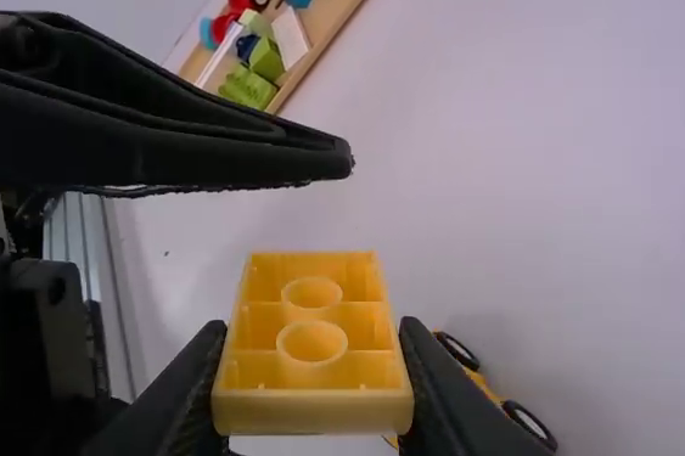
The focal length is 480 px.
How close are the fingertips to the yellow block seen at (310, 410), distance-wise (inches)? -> It measures 0.8 in.
